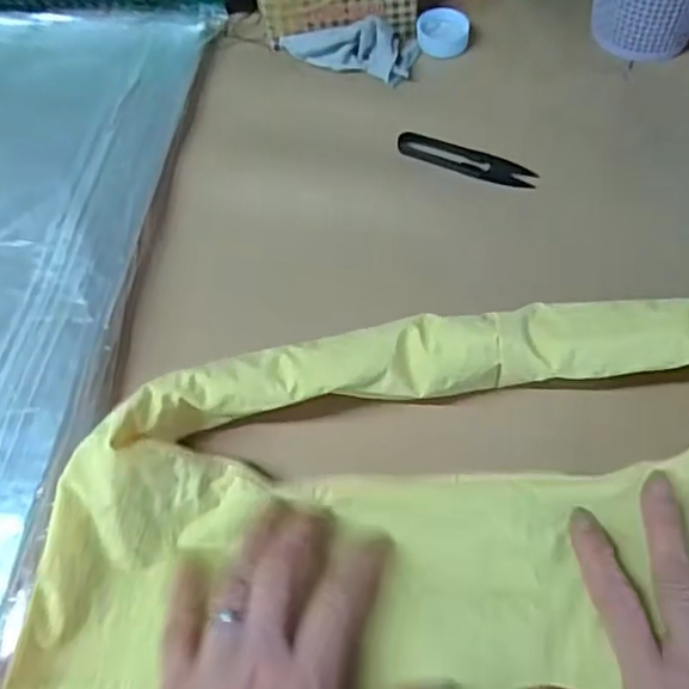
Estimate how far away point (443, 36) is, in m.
0.576
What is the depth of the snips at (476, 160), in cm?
51.2
